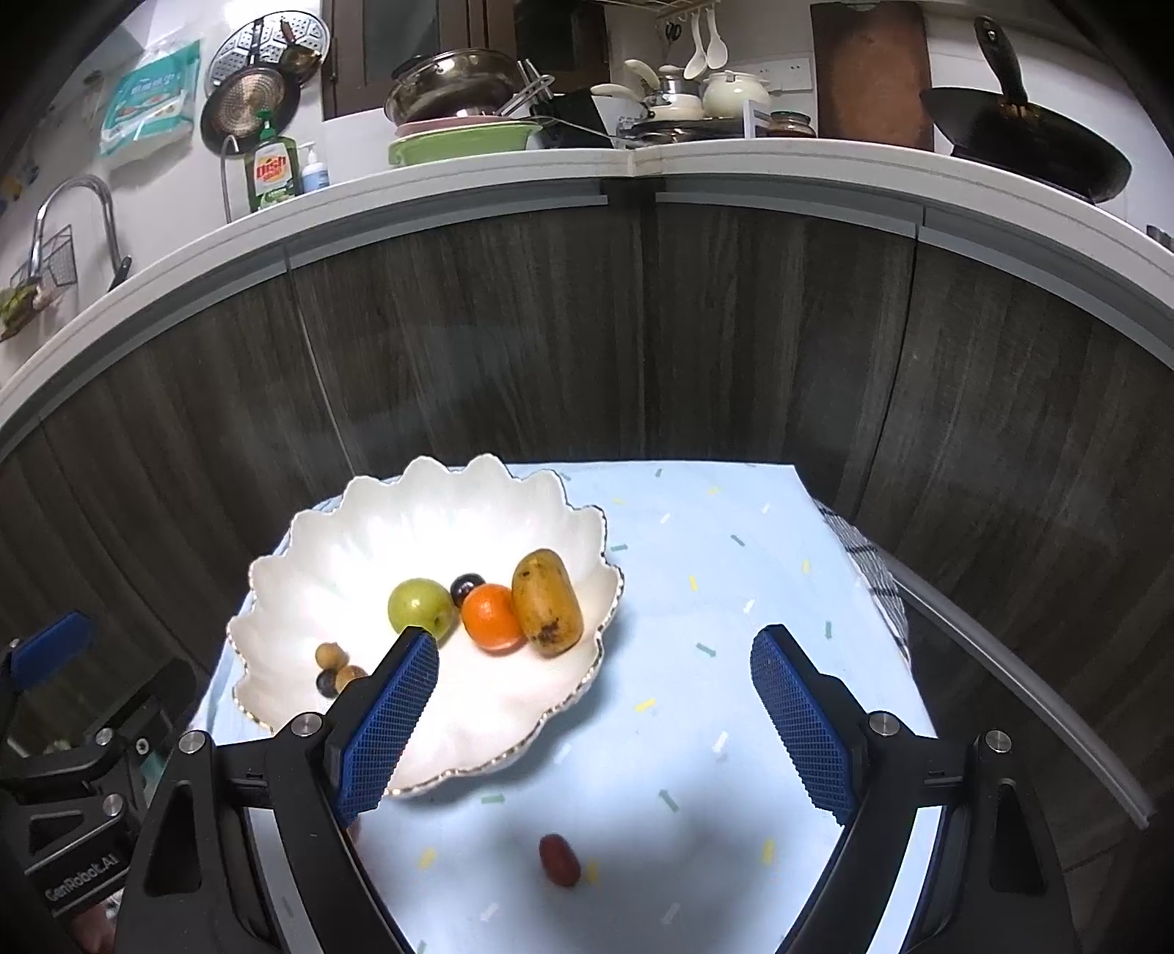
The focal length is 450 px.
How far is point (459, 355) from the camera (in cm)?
51.2
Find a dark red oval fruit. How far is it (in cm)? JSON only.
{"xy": [560, 862], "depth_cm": 18.1}
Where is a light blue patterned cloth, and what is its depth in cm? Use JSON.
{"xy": [670, 783], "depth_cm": 22.6}
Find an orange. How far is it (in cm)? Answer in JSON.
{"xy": [486, 610], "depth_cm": 28.2}
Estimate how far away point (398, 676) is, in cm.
8.8
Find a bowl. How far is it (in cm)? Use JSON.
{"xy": [486, 137], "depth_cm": 57.6}
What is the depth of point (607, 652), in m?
0.304
